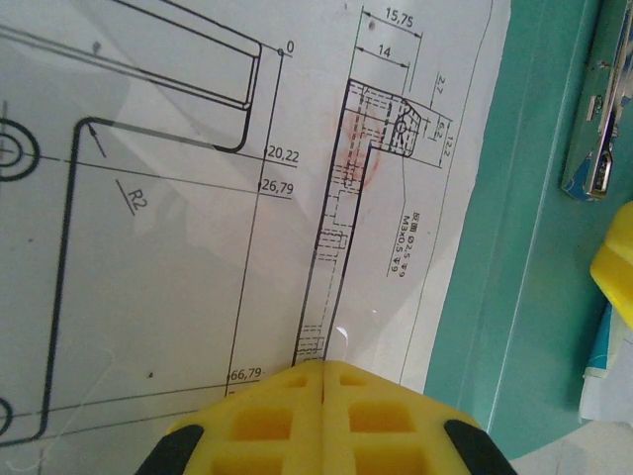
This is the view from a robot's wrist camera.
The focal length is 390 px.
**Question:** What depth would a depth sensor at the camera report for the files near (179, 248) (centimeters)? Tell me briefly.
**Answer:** Estimated at 6.5 centimeters.

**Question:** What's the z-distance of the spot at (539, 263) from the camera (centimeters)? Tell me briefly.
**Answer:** Around 13.7 centimeters.

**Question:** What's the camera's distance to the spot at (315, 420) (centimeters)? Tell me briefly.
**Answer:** Close to 6.5 centimeters.

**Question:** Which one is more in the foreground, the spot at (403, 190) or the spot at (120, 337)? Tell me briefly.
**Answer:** The spot at (120, 337).

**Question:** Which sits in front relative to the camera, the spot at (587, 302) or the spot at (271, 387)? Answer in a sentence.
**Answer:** The nearer one is the spot at (271, 387).

